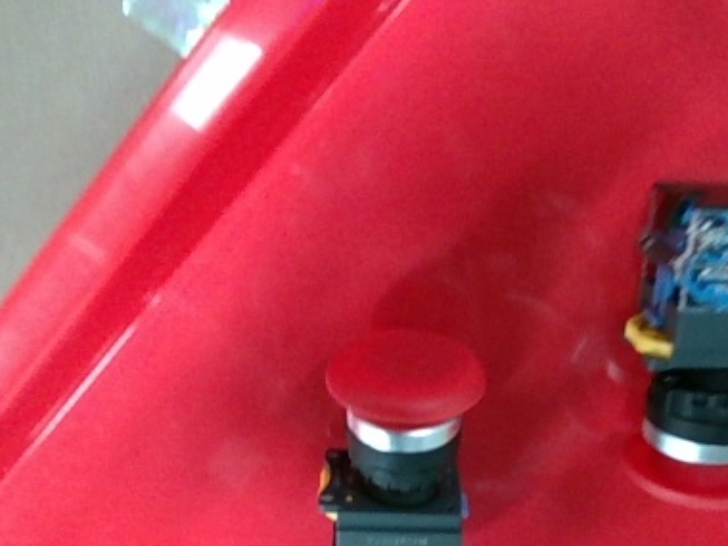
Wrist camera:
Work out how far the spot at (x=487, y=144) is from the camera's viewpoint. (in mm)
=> approximately 181 mm
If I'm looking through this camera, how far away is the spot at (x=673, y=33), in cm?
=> approximately 17.1 cm
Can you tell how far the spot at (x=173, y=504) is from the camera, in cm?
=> approximately 21.9 cm
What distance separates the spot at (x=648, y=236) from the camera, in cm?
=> approximately 18.3 cm
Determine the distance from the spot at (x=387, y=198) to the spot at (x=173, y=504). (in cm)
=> approximately 11.1 cm
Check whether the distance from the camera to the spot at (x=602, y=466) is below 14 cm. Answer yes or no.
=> no
